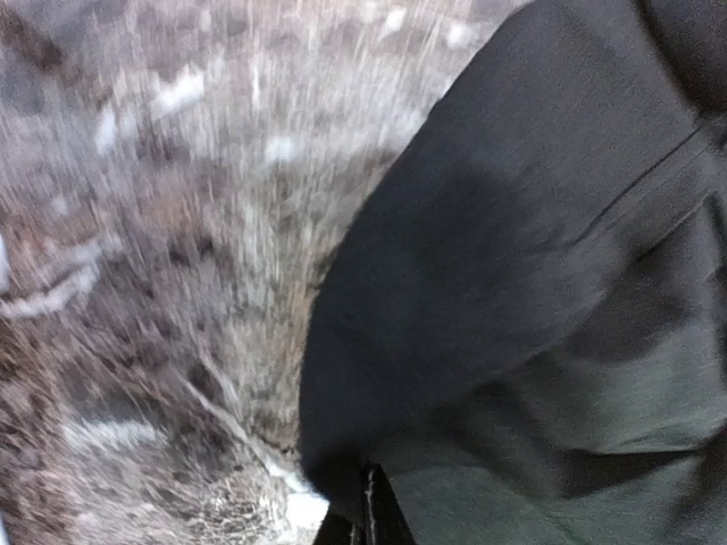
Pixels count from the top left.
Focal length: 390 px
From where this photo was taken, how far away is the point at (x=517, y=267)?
Looks like 11.5 cm.
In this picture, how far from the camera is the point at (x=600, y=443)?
It's 11.5 cm away.
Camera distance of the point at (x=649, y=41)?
11.9 cm, roughly.
